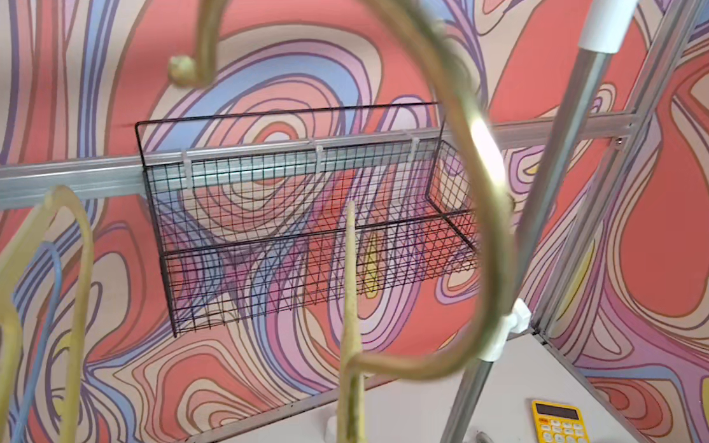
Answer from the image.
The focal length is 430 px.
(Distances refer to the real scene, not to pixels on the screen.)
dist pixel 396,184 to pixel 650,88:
46.1 centimetres
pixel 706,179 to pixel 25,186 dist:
90.9 centimetres
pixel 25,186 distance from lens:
41.1 centimetres
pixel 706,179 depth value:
68.5 centimetres
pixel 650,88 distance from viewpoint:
73.6 centimetres
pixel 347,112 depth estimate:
55.6 centimetres
